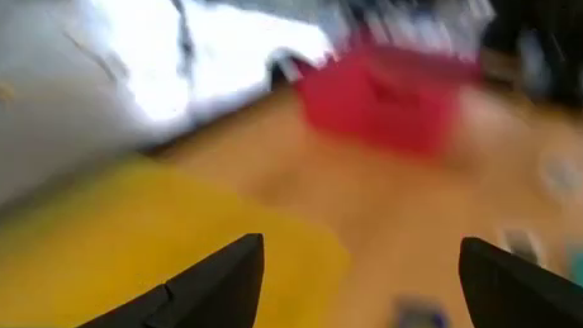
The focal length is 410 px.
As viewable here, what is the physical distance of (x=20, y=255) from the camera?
290mm

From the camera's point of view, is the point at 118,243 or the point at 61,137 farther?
the point at 61,137

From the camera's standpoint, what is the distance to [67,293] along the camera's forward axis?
288mm

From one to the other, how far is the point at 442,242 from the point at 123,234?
0.261 metres

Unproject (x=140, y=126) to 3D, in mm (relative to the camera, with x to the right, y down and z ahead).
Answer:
(-768, -191, 2165)

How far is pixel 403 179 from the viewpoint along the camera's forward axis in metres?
0.418

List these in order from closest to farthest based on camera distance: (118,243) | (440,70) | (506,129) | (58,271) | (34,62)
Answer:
(58,271) → (118,243) → (506,129) → (440,70) → (34,62)

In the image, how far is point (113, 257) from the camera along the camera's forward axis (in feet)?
1.036

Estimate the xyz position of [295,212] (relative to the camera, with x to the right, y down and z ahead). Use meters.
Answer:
(0.005, 0.044, 0.369)

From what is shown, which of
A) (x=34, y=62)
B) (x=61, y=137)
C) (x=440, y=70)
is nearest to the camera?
(x=440, y=70)

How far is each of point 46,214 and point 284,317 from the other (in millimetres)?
179

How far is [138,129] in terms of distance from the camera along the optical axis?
7.020ft

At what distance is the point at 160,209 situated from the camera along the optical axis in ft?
1.069

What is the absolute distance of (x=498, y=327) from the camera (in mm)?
82

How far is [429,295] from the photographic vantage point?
29.4 centimetres

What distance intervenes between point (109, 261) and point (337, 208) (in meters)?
0.192

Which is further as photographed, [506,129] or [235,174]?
[506,129]

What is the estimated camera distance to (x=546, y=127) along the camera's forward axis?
21.02 inches

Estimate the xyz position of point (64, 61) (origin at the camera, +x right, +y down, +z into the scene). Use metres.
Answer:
(-1.473, -0.664, 2.798)

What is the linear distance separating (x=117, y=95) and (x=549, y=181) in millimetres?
2416

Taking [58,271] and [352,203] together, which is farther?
[352,203]

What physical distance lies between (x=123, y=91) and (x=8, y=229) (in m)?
2.376

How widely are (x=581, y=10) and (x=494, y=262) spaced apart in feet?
2.042
